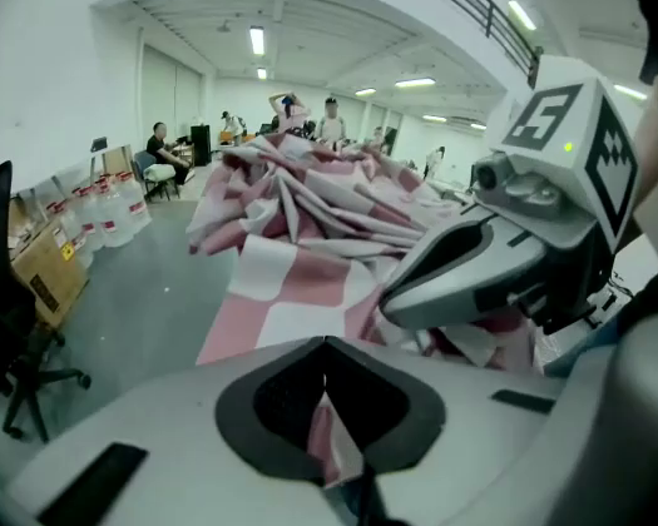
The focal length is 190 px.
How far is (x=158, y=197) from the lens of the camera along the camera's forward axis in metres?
2.374

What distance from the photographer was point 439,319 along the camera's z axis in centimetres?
9.5

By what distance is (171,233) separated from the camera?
4.596 feet

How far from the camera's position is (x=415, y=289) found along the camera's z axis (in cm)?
10.1

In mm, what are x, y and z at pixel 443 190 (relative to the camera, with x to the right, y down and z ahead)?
(1892, -1159, 2713)

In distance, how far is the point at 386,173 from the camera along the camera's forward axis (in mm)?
504

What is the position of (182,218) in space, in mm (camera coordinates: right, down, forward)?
(-1497, -430, 1600)

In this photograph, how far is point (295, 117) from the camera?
185.7 cm

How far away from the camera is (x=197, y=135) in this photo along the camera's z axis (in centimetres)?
372.2

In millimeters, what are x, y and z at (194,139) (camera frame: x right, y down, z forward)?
(-3580, -3223, 3748)

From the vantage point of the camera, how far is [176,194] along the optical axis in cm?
256.9

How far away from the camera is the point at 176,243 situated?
132.9cm
